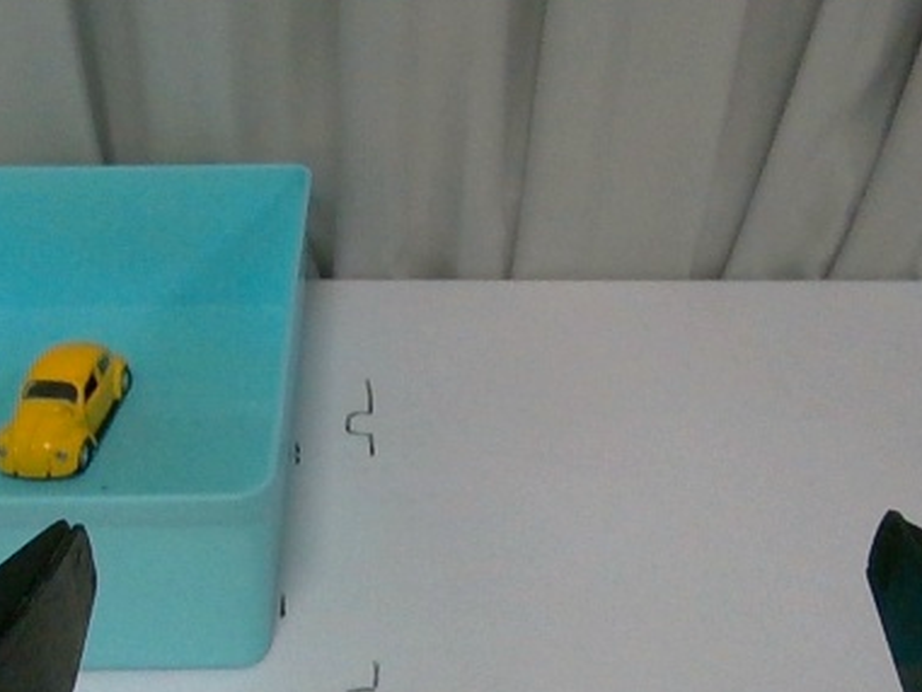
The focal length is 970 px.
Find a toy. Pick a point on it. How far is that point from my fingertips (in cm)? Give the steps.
Where the fingertips would meet: pixel (463, 529), depth ≈ 10.2 cm
Toy: pixel (76, 385), depth ≈ 49.0 cm
Ahead = object depth - fingertip depth = 49.0 - 10.2 = 38.8 cm
Right of the fingertips ≈ -16.3 cm
Down from the fingertips ≈ 0.9 cm
Total distance = √(ahead² + right² + down²) = √(38.8² + (-16.3)² + 0.9²) = 42.1 cm
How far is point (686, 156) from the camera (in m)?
0.606
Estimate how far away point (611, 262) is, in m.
0.650
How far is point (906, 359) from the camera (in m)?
0.623
